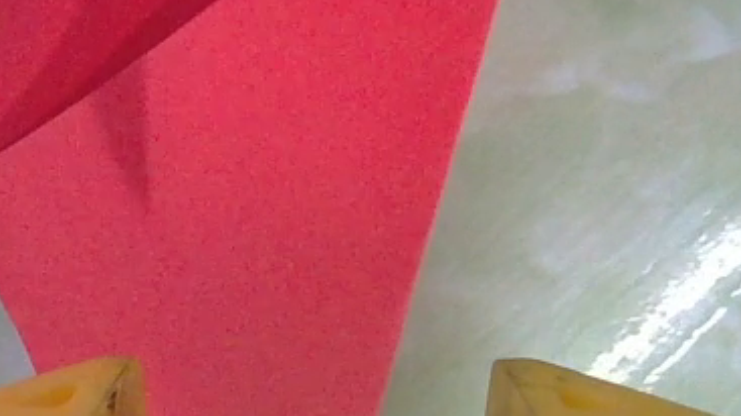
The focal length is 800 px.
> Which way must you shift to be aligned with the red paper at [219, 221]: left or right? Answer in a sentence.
The side of the gripper that the red paper at [219, 221] is on is the left.
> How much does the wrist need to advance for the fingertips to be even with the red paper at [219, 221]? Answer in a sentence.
In the pointing direction, the distance still to close between the jaws and the red paper at [219, 221] is 2.9 cm.
